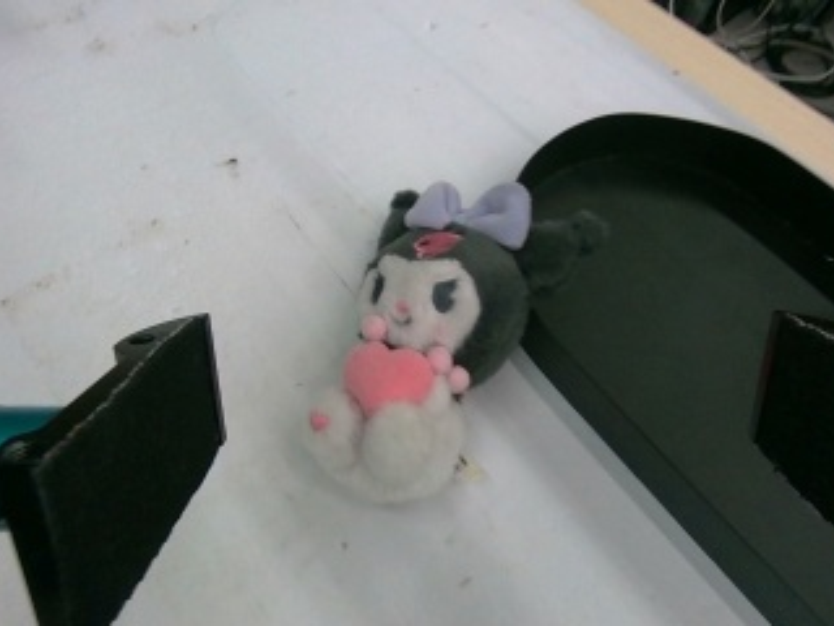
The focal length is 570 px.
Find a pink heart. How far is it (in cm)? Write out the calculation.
Position in the image: (389, 374)
Endpoints: (345, 379), (431, 379)
Size in pixels = 431 - 345 = 86 px
Physical size ~ 2.8 cm
Distance = focal length * physical size / size in pixels = 570 * 2.8 / 86 = 18.6 cm
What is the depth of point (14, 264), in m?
0.253
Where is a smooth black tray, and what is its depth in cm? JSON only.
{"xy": [741, 243], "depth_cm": 27.3}
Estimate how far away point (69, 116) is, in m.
0.299
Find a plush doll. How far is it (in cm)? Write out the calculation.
Position in the image: (465, 262)
Endpoints: (336, 477), (518, 185)
Size in pixels = sqrt((518 - 336)**2 + (477 - 185)**2) = 344 px
Physical size ~ 12.2 cm
Distance = focal length * physical size / size in pixels = 570 * 12.2 / 344 = 20.2 cm
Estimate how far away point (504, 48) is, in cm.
33.8
